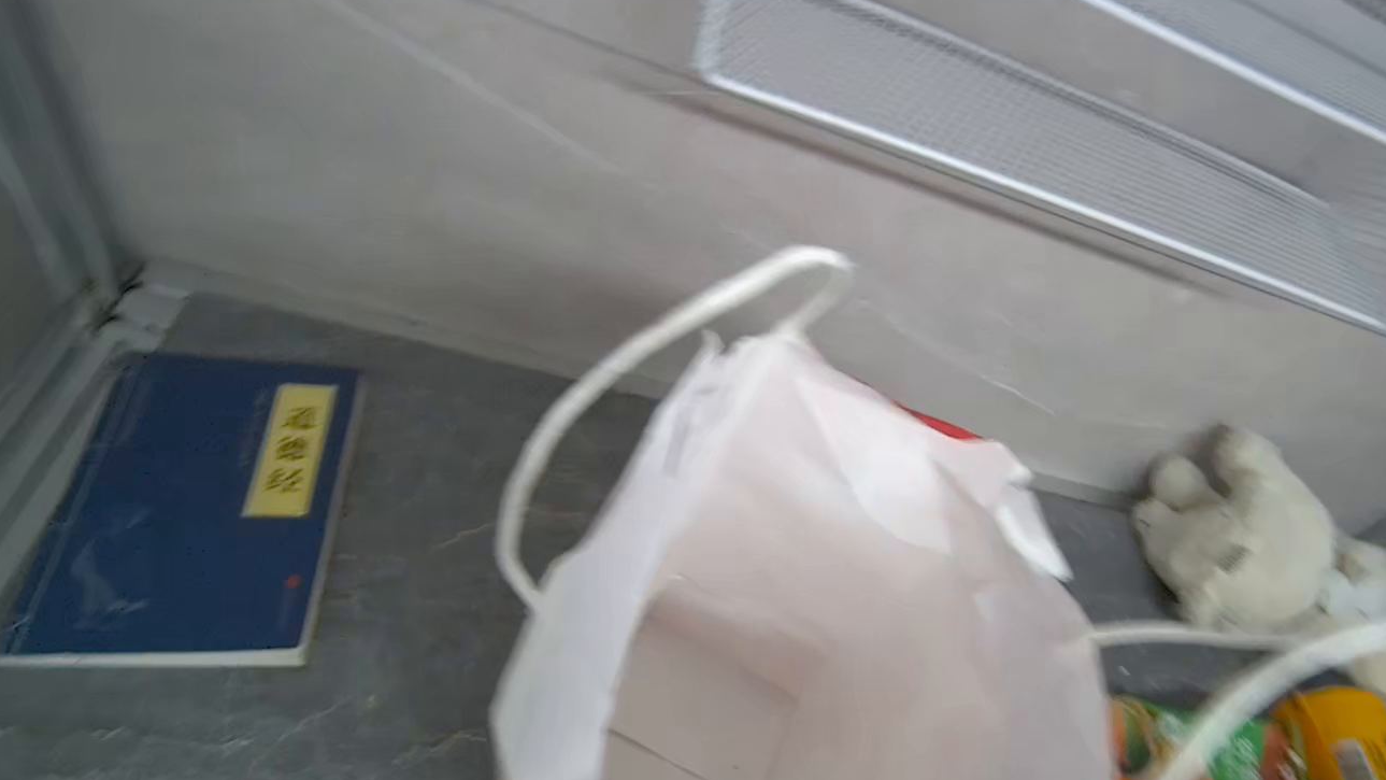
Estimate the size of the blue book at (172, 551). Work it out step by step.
Actual size ≈ 18.5 cm
Opposite edges: (151, 664), (209, 358)
Size in pixels = √((209 - 151)² + (664 - 358)²) = 311 px
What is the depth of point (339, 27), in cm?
40.3
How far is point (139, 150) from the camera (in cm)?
45.3
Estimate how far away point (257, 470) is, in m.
0.428
